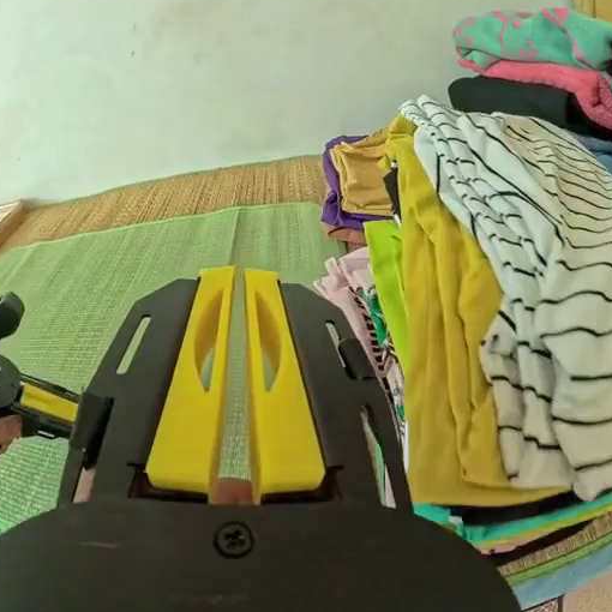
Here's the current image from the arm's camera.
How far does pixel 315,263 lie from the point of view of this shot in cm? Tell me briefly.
Its depth is about 60.0 cm.

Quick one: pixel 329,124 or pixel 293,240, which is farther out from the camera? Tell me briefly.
Pixel 329,124 is deeper.

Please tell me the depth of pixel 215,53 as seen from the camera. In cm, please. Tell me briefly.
Its depth is about 70.8 cm.

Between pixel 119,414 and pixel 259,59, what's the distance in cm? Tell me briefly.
That's roughly 94.7 cm.

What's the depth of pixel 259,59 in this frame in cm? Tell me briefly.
Depth: 73.3 cm.

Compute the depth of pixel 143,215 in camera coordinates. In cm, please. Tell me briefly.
Its depth is about 80.1 cm.

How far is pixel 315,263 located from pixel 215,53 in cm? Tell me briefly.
Straight line: 64.0 cm.

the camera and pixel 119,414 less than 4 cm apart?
no

